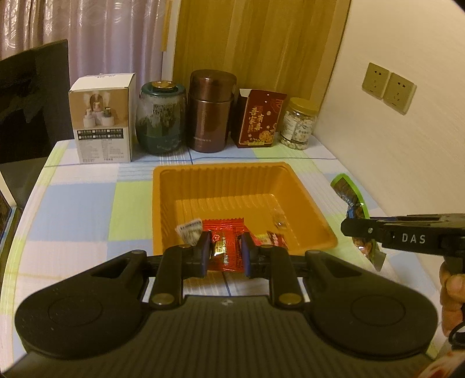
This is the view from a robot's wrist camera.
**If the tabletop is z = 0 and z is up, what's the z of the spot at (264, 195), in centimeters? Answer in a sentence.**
It's 0.0 cm up.

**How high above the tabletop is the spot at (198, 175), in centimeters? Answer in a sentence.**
Its height is 4.5 cm.

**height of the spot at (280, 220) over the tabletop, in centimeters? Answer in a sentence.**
Its height is 0.0 cm.

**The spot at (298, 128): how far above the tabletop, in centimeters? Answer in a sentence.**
It's 7.2 cm up.

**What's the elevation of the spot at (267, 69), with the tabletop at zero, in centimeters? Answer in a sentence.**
Its height is 20.5 cm.

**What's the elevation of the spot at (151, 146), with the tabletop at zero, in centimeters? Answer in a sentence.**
Its height is 2.7 cm.

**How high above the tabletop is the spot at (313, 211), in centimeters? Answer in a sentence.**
Its height is 6.0 cm.

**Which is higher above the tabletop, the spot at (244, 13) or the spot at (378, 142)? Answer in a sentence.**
The spot at (244, 13) is higher.

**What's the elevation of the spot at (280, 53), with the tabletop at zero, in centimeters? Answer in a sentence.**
Its height is 26.2 cm.

